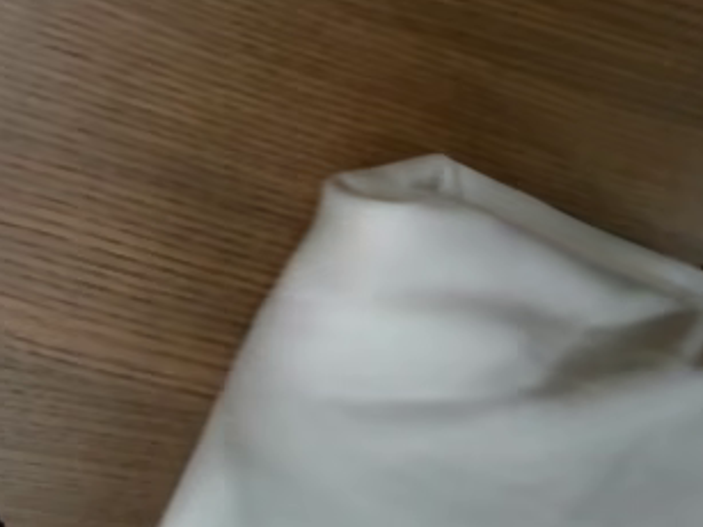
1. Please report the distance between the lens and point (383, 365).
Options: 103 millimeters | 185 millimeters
185 millimeters
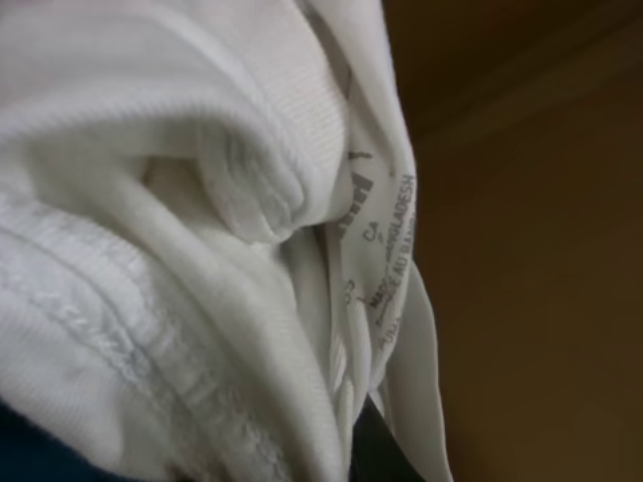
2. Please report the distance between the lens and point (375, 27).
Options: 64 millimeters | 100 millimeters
100 millimeters
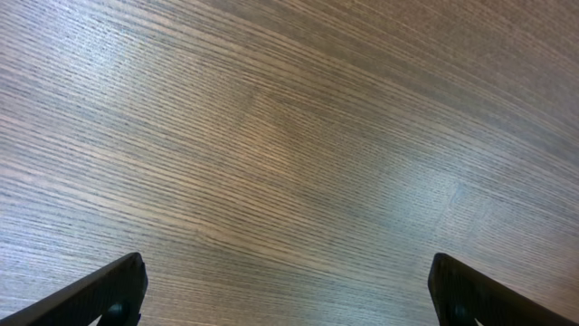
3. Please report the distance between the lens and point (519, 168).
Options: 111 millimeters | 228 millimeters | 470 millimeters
228 millimeters
